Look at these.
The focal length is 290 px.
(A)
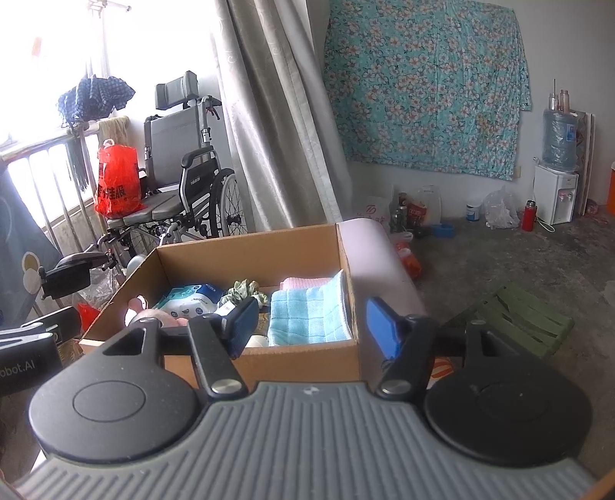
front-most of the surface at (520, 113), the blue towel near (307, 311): blue towel near (307, 311)
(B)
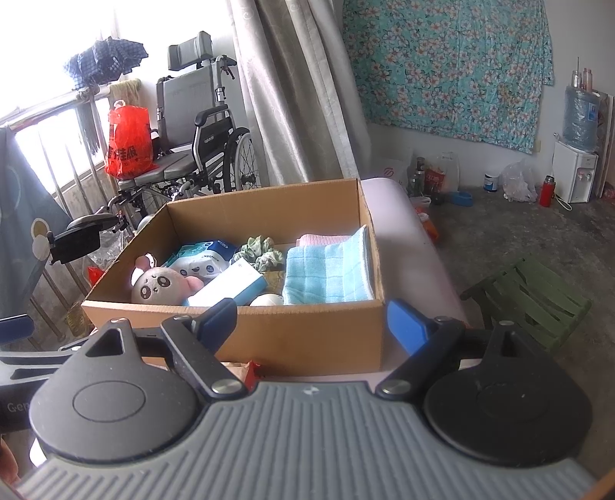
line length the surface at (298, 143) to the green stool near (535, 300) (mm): 857
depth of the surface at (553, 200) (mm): 1391
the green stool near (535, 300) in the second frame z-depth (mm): 512
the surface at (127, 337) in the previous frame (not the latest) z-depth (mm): 79
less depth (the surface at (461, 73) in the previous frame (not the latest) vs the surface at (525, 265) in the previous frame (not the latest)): surface at (525, 265) in the previous frame (not the latest)
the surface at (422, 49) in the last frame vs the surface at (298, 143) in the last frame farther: surface at (422, 49) in the last frame
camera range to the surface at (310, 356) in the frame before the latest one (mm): 248
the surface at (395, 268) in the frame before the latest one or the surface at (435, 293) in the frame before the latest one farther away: surface at (435, 293) in the frame before the latest one
